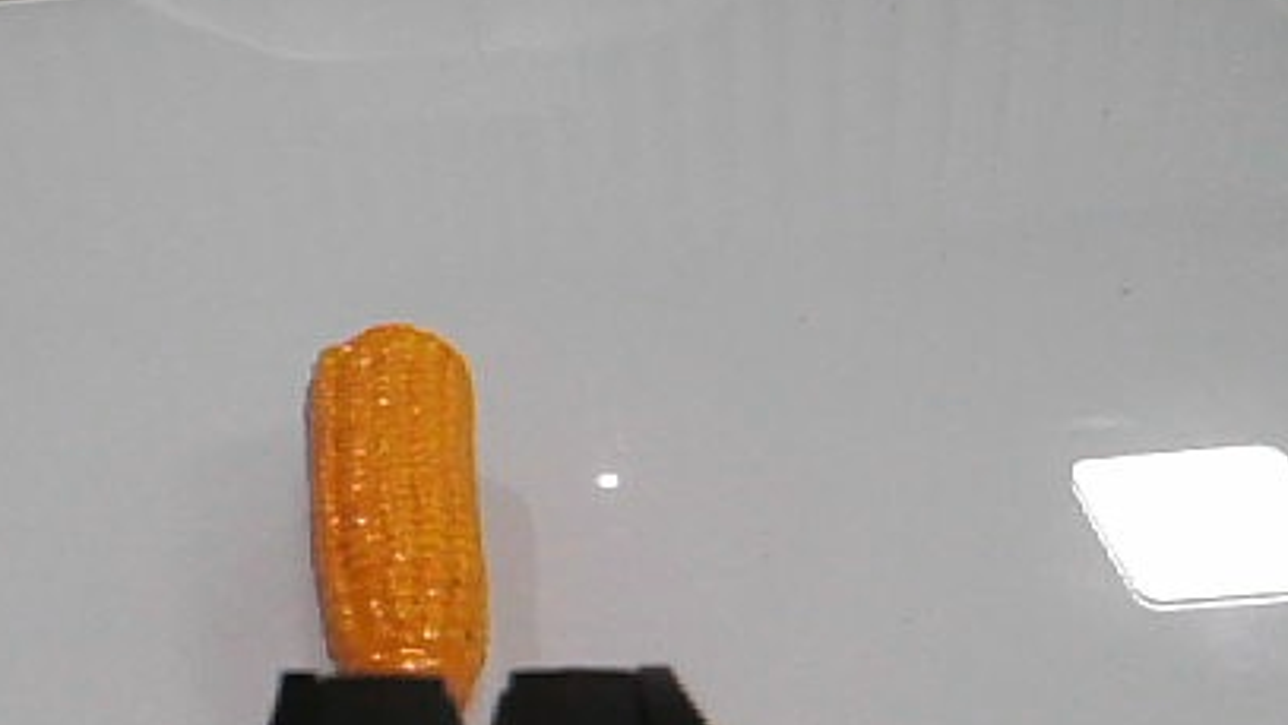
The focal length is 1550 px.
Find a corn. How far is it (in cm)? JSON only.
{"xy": [397, 555], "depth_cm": 34.5}
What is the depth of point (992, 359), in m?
0.461
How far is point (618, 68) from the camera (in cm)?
69.9
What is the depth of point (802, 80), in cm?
66.3
